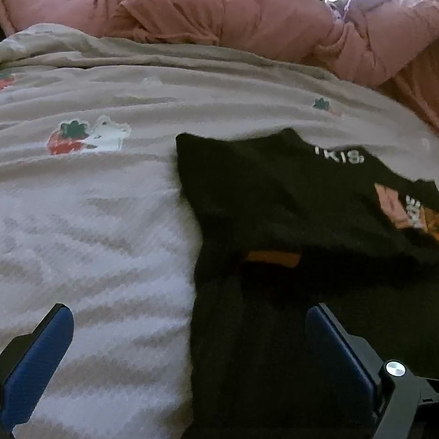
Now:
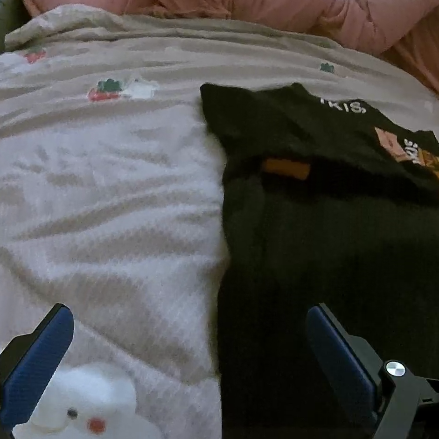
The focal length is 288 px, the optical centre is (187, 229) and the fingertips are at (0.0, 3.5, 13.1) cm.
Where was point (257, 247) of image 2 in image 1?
[227, 395]
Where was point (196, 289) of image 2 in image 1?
out of view
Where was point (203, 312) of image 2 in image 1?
out of view
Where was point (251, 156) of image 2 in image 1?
[230, 252]
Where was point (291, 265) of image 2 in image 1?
[266, 412]
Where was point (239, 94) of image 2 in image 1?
[221, 149]
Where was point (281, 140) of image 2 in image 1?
[267, 220]
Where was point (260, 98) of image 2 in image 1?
[245, 153]
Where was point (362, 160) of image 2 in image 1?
[361, 239]
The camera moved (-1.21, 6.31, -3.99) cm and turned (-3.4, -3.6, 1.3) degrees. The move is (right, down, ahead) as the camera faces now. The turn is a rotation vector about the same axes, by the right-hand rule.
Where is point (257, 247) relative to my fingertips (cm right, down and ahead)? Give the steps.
Match in image 1: (227, 395)
Lens distortion: too large to triangulate
Estimated depth ≈ 16.3 cm
Right of the camera = (x − centre x) × depth / focal length = (257 − 187) × 16.3 / 288 = 4.0 cm
Down from the camera = (y − centre y) × depth / focal length = (247 − 229) × 16.3 / 288 = 1.0 cm
From the fingertips = (right, down, depth) − fingertips = (4.0, 1.0, 16.3) − (0.0, 3.5, 13.1) = (4.0, -2.5, 3.2) cm
If I closed now, would that point be between the fingertips? no
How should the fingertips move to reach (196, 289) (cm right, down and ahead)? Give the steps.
Match in image 1: out of view, so can't triangulate
Estimated depth ≈ 16.7 cm
Right of the camera = (x − centre x) × depth / focal length = (196 − 187) × 16.7 / 288 = 0.5 cm
Down from the camera = (y − centre y) × depth / focal length = (289 − 229) × 16.7 / 288 = 3.5 cm
From the fingertips = (right, down, depth) − fingertips = (0.5, 3.5, 16.7) − (0.0, 3.5, 13.1) = (0.5, 0.0, 3.6) cm
If I closed now, would that point be between the fingertips? no
